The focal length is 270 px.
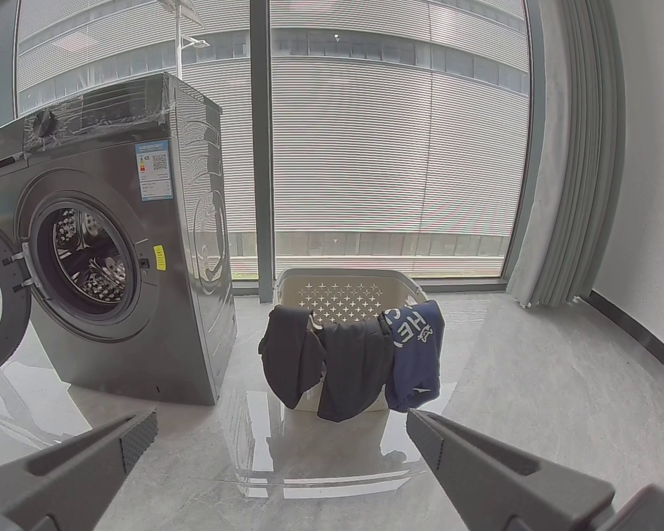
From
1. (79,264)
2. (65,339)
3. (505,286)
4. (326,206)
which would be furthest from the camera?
(505,286)

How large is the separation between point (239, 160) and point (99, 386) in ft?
3.47

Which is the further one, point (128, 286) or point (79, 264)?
point (79, 264)

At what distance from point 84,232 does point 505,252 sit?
2152 mm

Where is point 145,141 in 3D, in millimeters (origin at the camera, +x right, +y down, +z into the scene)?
(-326, -234, 384)

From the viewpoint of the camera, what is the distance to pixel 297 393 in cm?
56.6

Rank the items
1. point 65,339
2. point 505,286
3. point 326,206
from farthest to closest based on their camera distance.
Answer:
point 505,286, point 326,206, point 65,339

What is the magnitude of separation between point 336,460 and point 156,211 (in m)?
0.70

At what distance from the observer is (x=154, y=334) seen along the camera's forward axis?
0.54 meters

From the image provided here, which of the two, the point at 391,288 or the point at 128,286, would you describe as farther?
the point at 391,288

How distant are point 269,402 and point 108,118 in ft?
2.70

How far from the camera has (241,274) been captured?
1.33 meters

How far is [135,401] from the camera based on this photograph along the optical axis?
0.62m

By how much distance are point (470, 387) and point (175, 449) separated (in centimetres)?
93.2

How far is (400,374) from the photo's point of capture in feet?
1.93

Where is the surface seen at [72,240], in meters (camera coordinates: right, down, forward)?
(-0.884, -0.099, 0.654)

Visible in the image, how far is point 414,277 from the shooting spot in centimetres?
155.0

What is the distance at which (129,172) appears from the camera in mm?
399

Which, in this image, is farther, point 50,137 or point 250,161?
point 250,161

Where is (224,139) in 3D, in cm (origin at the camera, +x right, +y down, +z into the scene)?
(-45.6, -57.1, 106.1)

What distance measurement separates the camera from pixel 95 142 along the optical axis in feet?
1.18

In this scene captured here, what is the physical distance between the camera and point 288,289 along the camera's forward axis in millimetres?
777

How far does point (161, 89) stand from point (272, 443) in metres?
0.83
